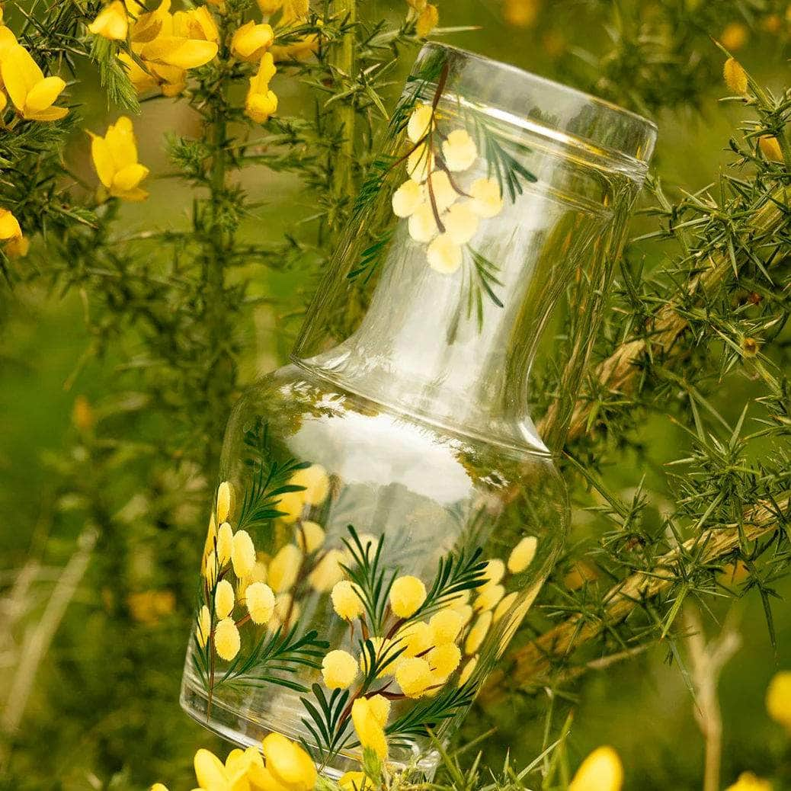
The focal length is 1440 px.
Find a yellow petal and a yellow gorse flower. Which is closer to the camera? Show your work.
Yellow petal: pixel (180, 51), depth ≈ 36.2 cm
Yellow gorse flower: pixel (119, 161), depth ≈ 41.5 cm
Compare the depths: 36.2 < 41.5
Closer: yellow petal
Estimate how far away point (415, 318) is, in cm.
36.0
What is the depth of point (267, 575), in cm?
36.3
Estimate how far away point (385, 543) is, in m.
0.350
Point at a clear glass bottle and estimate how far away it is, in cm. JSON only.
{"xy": [414, 425], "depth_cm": 35.1}
